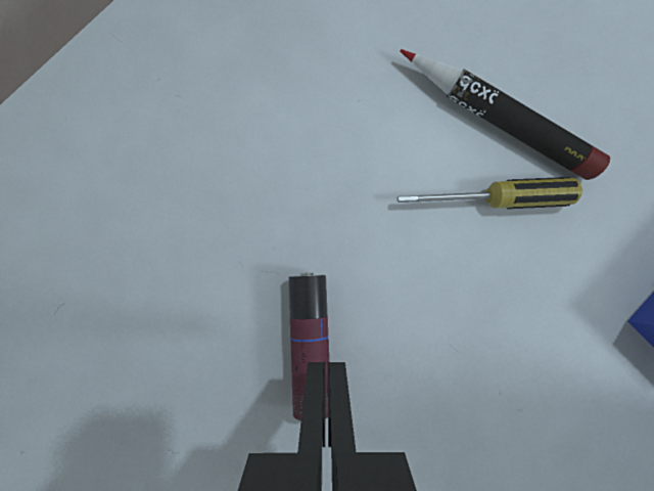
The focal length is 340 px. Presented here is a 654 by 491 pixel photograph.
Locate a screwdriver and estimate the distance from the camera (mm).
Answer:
(517, 193), 168 mm

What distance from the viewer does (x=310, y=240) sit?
17.6 cm

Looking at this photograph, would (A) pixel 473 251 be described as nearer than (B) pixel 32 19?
Yes

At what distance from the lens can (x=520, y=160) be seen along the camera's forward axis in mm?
185

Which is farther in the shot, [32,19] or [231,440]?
[32,19]

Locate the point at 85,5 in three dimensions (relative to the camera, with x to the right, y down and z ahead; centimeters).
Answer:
(-23.6, -23.4, 33.4)

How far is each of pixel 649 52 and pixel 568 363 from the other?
0.18 m

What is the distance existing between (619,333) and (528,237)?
0.07m

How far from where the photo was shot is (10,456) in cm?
16.2

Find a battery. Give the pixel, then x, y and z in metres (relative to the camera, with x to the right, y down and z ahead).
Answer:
[308, 332], at (-0.009, 0.040, 0.155)

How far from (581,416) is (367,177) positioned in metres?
0.17

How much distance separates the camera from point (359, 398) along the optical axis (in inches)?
6.74

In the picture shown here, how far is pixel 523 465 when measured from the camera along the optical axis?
0.564ft

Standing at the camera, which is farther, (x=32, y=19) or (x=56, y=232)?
(x=32, y=19)

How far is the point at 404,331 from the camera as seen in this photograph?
175mm

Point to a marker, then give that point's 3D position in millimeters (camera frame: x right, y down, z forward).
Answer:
(514, 118), at (94, -64, 172)

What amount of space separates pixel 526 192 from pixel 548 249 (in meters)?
0.04

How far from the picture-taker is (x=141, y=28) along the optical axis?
0.595 feet

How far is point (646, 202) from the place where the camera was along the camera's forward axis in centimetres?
18.6

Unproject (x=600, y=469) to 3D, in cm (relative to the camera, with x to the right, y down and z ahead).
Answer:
(13.9, 11.3, 17.4)
